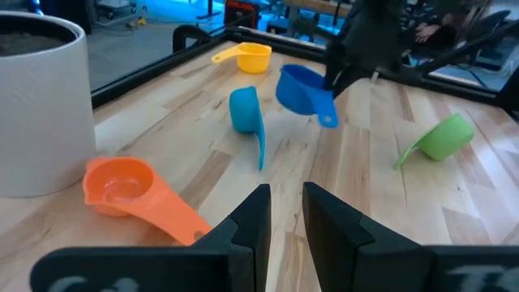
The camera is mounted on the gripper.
which direction should the robot hand go, and how much, to face the white plant pot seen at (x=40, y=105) straight on
(Unit: cm) Left by 19.1 centimetres; up by 1.6 centimetres
How far forward must the end effector still travel before its fingertips come level with the white plant pot in cm? 11.3 centimetres
how far do I still have to push forward to be even with the light blue cup
(Unit: cm) 25.6 centimetres
For the light blue cup, what's the left/right correction for the gripper in cm? Left by 3.3 centimetres
